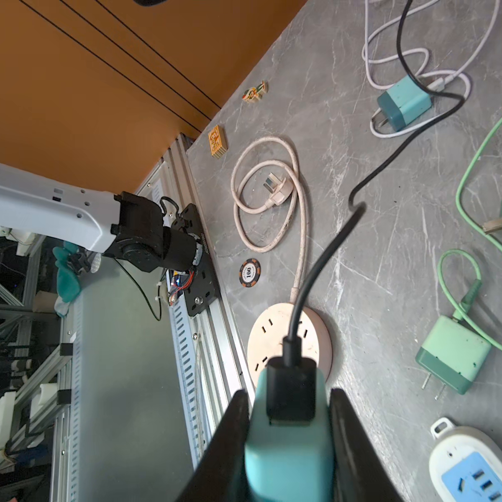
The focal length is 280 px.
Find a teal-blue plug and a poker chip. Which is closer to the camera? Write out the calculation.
Teal-blue plug: at (404, 101), depth ≈ 30.9 cm
Poker chip: at (251, 267), depth ≈ 41.2 cm
Depths: 30.9 < 41.2
Closer to the camera: teal-blue plug
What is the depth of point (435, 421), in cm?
24.2
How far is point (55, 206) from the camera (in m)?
0.325
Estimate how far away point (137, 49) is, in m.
0.521
